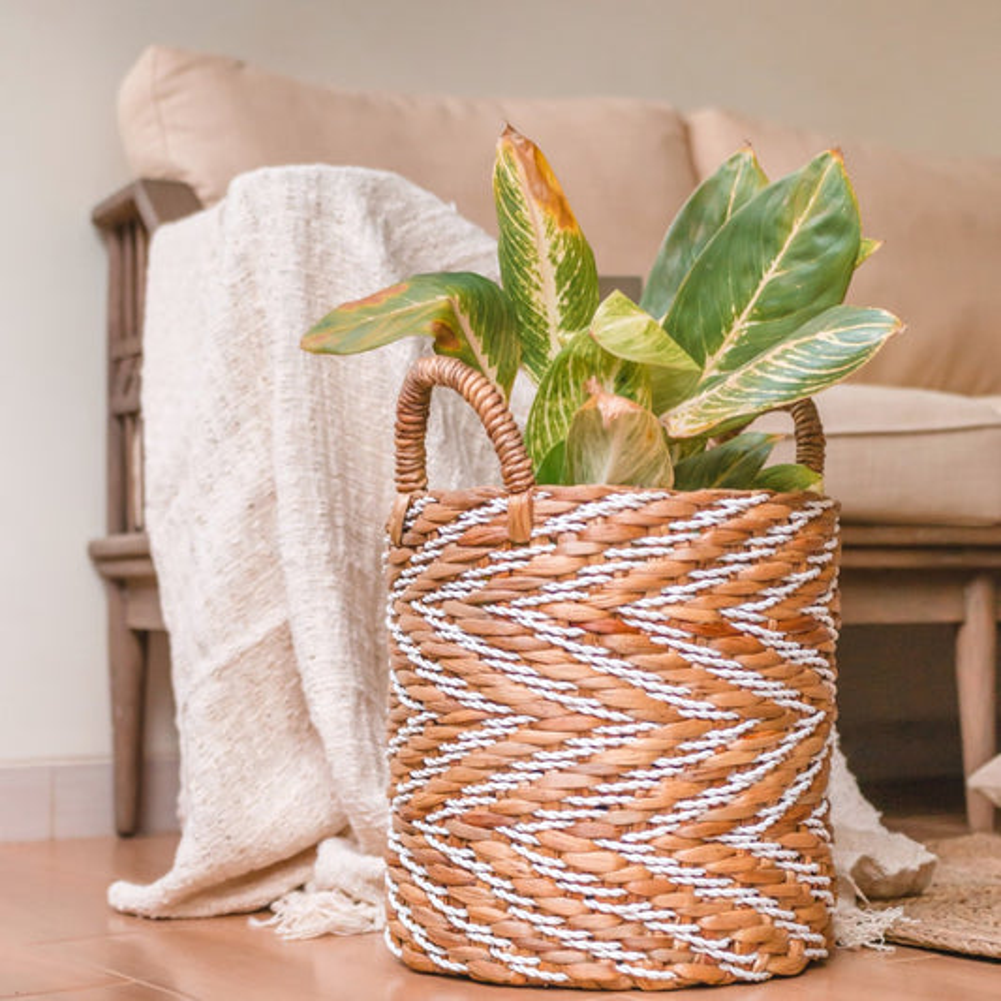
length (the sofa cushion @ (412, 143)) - 2 feet.
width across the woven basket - 1 foot.
